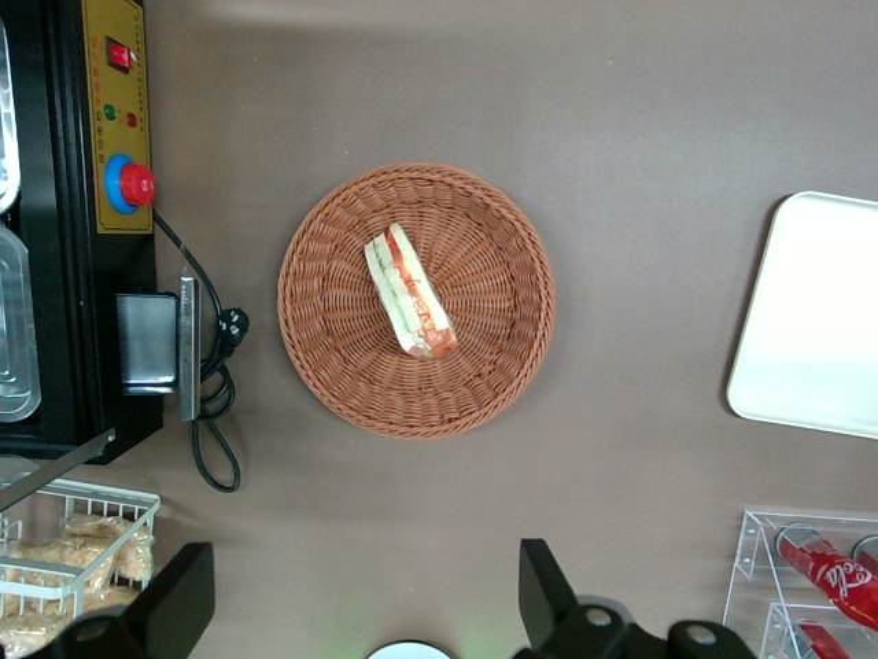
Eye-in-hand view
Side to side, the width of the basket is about 29.1 cm.
